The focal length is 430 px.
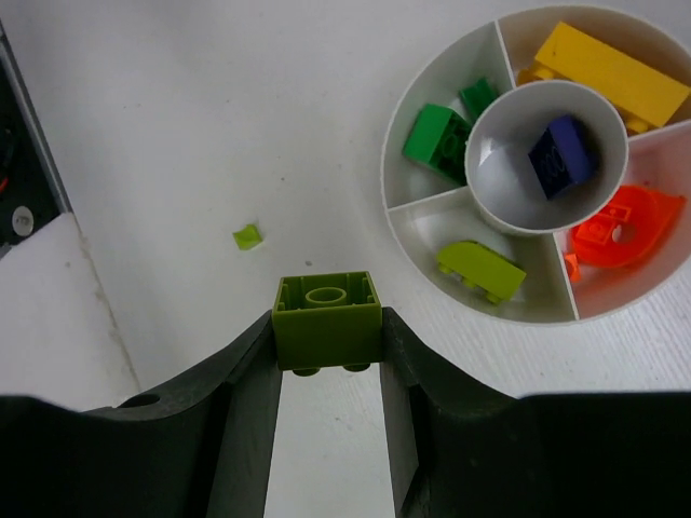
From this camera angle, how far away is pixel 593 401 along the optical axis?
0.03 m

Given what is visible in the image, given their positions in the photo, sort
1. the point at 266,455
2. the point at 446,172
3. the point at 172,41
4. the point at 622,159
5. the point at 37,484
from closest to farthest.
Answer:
1. the point at 37,484
2. the point at 266,455
3. the point at 622,159
4. the point at 446,172
5. the point at 172,41

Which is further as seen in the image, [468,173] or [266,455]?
[468,173]

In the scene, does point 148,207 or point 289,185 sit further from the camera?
point 148,207

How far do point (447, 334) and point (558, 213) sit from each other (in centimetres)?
11.3

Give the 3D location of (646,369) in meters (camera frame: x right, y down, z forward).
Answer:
(0.189, 0.068, 0.267)

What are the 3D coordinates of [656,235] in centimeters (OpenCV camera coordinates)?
(15.4, -1.3, 21.0)

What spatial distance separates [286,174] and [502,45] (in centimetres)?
19.0

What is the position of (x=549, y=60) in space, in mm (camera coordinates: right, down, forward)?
(93, -93, 195)

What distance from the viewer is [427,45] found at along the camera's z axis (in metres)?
0.30

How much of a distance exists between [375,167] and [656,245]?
182 mm

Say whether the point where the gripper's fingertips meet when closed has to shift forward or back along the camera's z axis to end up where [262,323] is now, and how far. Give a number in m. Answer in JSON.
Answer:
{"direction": "back", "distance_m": 0.022}

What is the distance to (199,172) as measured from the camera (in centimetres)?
36.6

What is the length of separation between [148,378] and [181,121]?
23.5cm

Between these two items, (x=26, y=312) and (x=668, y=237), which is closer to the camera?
(x=668, y=237)

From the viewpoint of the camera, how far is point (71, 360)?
1.385 ft

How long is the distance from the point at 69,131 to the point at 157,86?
0.11m

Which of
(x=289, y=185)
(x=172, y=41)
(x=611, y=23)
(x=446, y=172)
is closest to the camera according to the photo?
(x=611, y=23)

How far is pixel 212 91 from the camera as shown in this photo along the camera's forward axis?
1.177ft

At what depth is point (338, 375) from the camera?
1.094 feet

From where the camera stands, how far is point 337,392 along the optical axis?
1.097 feet

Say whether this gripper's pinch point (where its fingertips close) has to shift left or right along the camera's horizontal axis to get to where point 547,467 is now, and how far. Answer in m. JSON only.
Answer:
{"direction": "right", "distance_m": 0.020}

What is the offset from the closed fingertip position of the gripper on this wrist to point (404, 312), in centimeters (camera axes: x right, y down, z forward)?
(4.7, 1.8, 16.6)

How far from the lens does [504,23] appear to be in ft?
0.66

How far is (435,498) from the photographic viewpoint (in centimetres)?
6.5

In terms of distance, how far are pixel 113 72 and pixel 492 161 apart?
351mm

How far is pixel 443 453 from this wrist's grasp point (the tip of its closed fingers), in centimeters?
9.8
